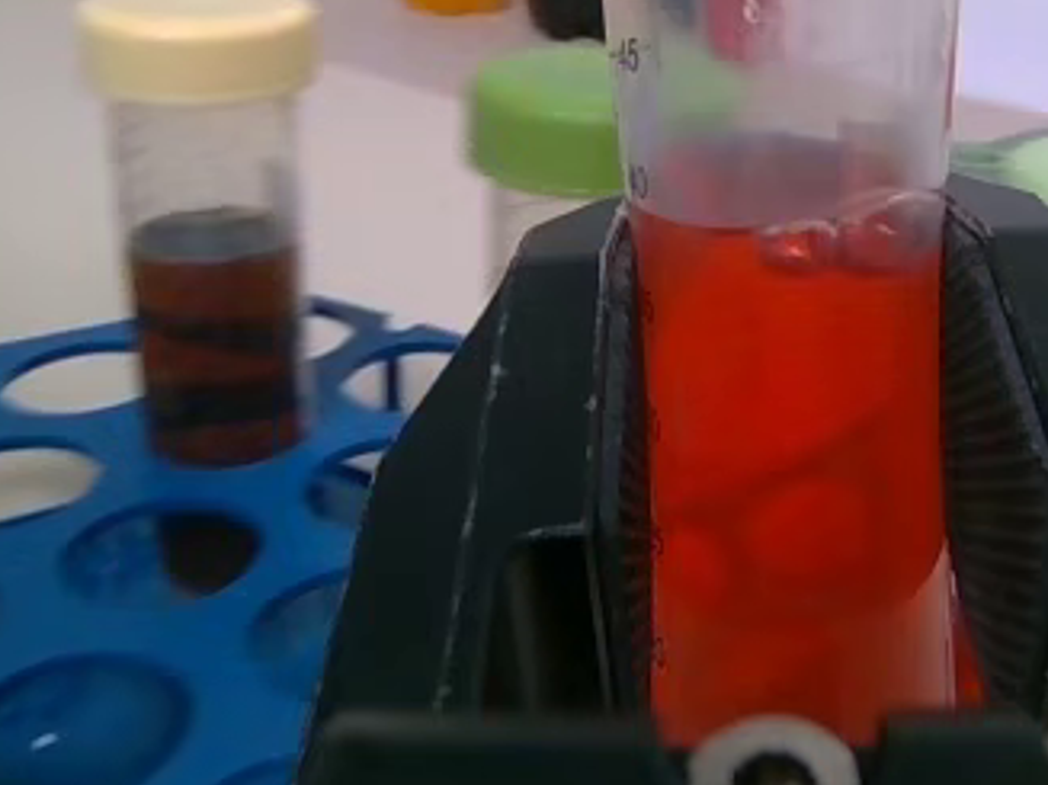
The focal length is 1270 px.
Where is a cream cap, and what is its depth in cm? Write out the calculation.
Position in the image: (165, 40)
Endpoints: (84, 41), (315, 41)
Span in the image = 315 − 84 = 231 px
Real span ≈ 3.3 cm
Distance = focal length × real span / span in the image = 1270 × 3.3 / 231 = 18.1 cm
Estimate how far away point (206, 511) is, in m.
0.197
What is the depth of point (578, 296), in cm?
8.5
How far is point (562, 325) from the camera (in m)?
0.082
